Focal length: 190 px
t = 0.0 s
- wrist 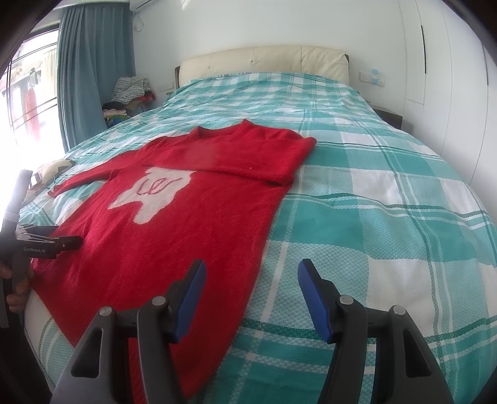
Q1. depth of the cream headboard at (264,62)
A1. 122.9 centimetres

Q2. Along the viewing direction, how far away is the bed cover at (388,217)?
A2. 17.4 centimetres

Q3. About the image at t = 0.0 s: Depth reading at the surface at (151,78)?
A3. 167.8 centimetres

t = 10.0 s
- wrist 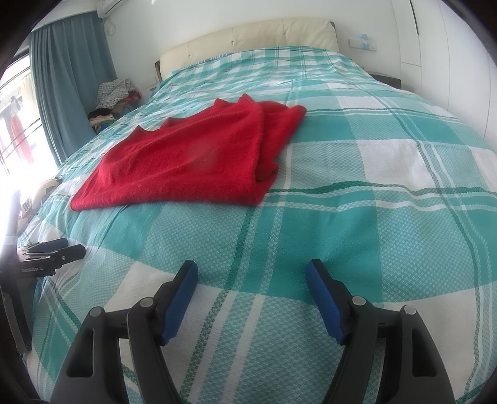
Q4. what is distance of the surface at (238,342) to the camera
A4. 7.5 centimetres

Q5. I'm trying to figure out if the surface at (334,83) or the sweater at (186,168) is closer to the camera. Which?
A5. The sweater at (186,168)

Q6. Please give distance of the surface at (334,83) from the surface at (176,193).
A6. 46.9 centimetres

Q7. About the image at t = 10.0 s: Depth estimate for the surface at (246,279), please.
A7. 9.8 centimetres

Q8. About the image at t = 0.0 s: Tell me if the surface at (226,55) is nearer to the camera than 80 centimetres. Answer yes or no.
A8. No

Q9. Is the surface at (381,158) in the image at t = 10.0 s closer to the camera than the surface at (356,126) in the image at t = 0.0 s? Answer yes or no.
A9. Yes

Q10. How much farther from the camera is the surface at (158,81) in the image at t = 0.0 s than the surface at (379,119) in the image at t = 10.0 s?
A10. 150.3 centimetres

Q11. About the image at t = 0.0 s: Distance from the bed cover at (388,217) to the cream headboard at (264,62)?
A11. 164.9 centimetres

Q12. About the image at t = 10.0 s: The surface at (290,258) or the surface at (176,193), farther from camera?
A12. The surface at (176,193)

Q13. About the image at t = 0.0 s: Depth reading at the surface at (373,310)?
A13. 6.7 centimetres

